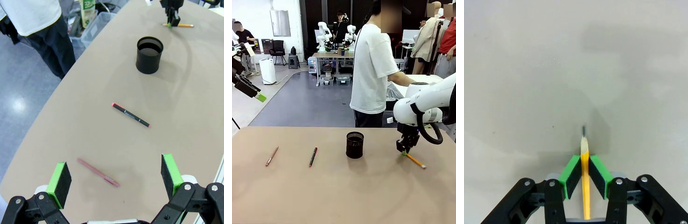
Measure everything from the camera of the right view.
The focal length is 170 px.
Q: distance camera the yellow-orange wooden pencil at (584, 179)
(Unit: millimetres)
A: 157 millimetres.
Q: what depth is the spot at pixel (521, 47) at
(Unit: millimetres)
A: 123 millimetres.
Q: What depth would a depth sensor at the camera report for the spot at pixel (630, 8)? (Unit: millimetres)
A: 107 millimetres.
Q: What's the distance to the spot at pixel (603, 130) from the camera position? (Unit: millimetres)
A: 144 millimetres.
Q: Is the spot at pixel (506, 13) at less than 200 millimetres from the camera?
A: Yes.
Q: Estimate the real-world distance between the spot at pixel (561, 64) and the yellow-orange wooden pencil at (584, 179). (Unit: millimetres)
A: 109 millimetres.
